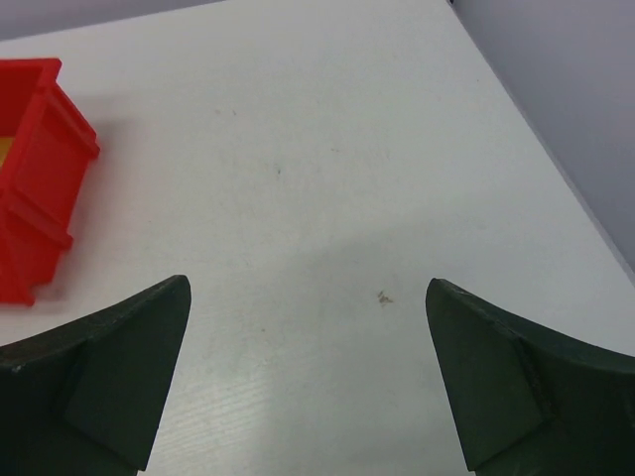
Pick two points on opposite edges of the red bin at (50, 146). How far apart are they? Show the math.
Physical size ≈ 16.7 cm
Edge pixels: (49, 59), (49, 281)
Apparent size = 281 - 59 = 222 px
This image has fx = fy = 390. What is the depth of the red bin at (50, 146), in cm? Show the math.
Distance from the camera = focal length × physical size / apparent size = 390 × 16.7 / 222 = 29.3 cm
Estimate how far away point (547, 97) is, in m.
0.37
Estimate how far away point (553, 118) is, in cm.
36.9
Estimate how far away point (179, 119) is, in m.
0.36
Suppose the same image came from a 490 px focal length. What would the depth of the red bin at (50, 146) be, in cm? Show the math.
Distance from the camera = focal length × physical size / apparent size = 490 × 16.7 / 222 = 36.9 cm
